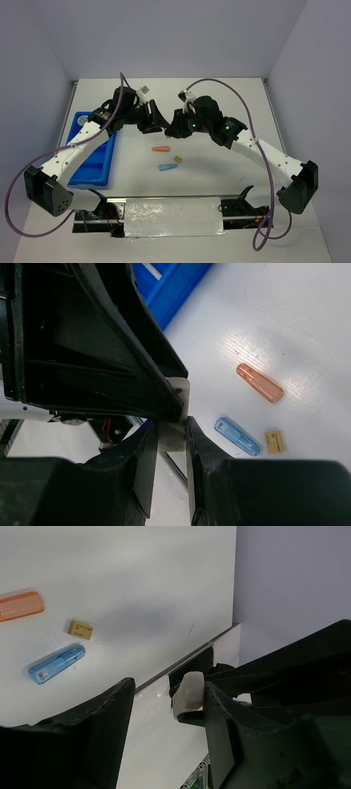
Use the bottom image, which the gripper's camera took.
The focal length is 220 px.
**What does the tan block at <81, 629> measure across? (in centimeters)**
2.3

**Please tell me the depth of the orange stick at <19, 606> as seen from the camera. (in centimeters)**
26.3

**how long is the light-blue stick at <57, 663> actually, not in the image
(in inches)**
3.4

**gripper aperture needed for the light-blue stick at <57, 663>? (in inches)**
1.1

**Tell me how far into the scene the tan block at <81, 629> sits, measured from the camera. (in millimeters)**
331

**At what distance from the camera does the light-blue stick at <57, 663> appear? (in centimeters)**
31.6

